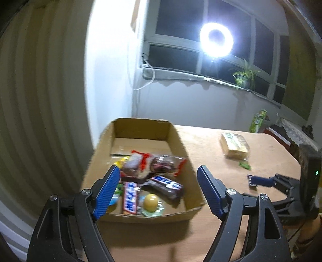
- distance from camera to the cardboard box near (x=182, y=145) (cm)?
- Approx. 26.0 centimeters.
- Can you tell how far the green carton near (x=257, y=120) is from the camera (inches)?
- Approx. 35.4 inches.
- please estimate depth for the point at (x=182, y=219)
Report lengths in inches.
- Approx. 5.8 inches.
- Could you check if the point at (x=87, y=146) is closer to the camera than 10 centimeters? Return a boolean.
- False
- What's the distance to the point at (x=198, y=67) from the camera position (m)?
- Approx. 1.398 meters.
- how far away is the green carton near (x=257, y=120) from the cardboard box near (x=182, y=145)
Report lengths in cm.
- Approx. 110.6 centimeters.
